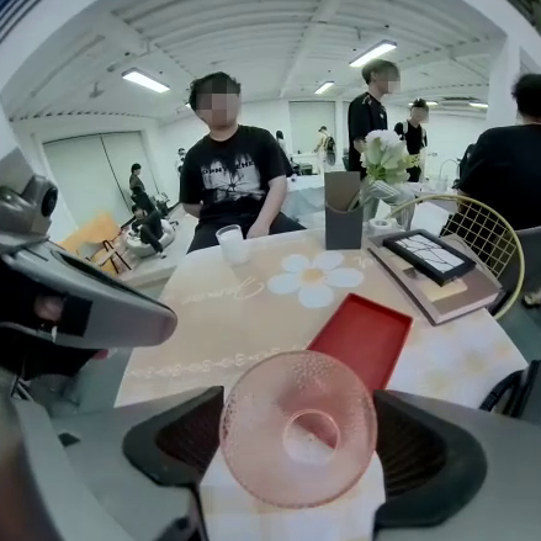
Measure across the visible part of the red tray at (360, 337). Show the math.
True span: about 10.6 cm
Edges: (333, 315), (397, 358)
Span in the image = sqrt((397 - 333)^2 + (358 - 315)^2) = 77 px
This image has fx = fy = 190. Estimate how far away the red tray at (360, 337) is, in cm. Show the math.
Depth = focal length * true span / span in the image = 190 * 10.6 / 77 = 26.2 cm
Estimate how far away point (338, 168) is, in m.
4.325
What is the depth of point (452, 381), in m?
0.179
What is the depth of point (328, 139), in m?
3.851
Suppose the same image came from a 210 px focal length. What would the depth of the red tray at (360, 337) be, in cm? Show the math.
Depth = focal length * true span / span in the image = 210 * 10.6 / 77 = 28.9 cm
